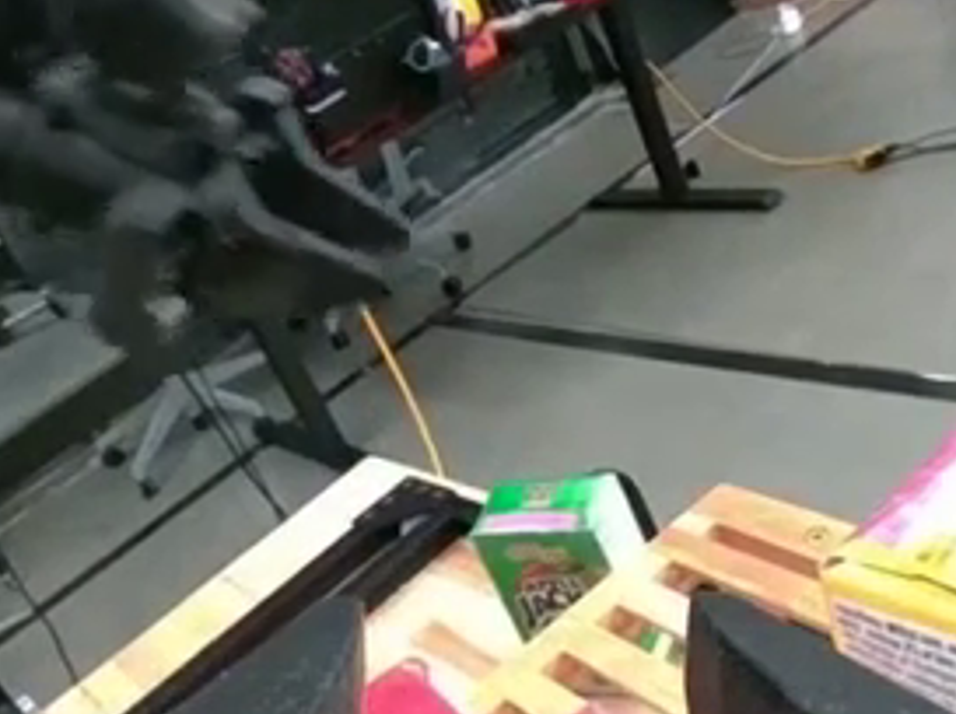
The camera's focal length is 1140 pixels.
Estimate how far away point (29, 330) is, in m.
1.29
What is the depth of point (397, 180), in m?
3.68
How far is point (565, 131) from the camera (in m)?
4.61
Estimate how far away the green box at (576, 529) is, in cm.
59.5
